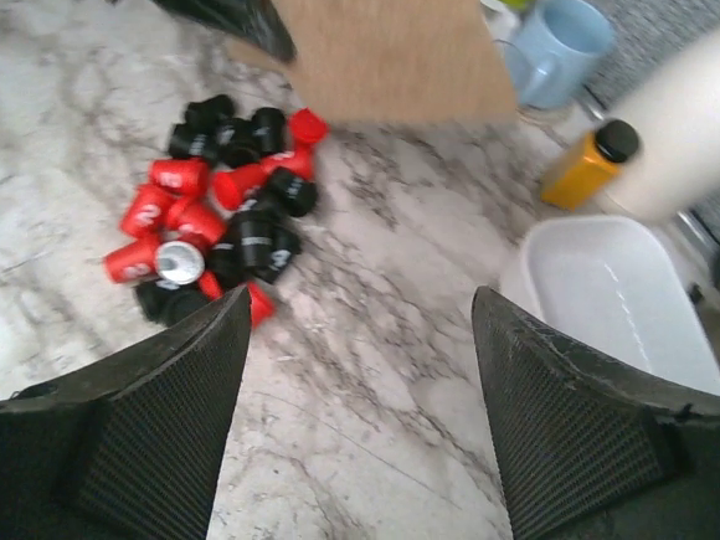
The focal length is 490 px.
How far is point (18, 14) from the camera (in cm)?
46.3
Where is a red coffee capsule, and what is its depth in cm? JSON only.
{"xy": [144, 217], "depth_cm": 38.7}
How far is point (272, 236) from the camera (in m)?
0.399
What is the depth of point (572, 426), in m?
0.076
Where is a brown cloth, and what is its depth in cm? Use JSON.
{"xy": [384, 21], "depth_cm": 22.1}
